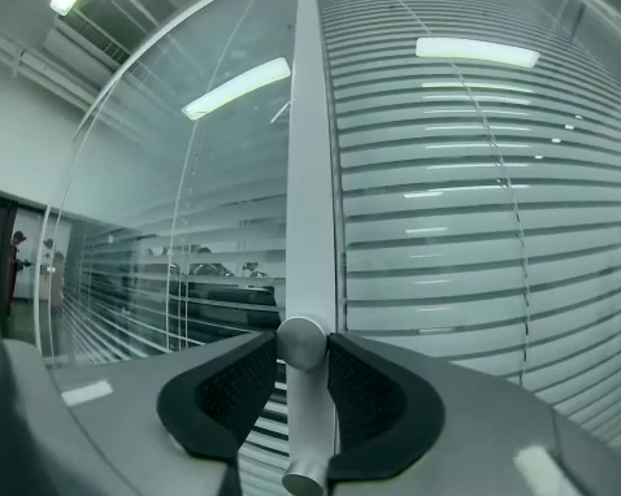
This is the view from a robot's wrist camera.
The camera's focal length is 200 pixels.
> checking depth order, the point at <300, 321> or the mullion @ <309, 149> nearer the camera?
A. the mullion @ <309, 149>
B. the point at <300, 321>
B. the point at <300, 321>
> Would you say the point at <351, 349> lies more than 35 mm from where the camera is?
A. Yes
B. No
A. Yes
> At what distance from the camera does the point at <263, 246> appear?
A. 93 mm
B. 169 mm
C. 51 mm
B. 169 mm
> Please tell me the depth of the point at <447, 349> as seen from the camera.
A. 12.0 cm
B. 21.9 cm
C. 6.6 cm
A. 12.0 cm
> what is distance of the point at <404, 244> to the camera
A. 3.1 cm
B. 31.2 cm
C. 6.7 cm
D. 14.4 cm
D. 14.4 cm
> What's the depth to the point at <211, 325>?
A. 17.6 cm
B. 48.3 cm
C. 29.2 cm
A. 17.6 cm
